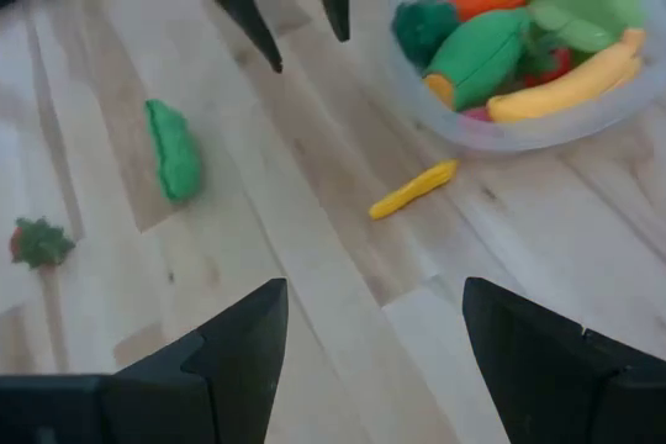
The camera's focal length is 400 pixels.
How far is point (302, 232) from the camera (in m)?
0.287
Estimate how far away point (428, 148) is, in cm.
29.4
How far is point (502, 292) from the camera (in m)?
0.094
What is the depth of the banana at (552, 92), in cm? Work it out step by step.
True span ≈ 9.1 cm
Edges: (497, 121), (638, 50)
Span in the image = √((638 - 497)² + (121 - 50)²) = 158 px
Depth = focal length × true span / span in the image = 400 × 9.1 / 158 = 23.0 cm
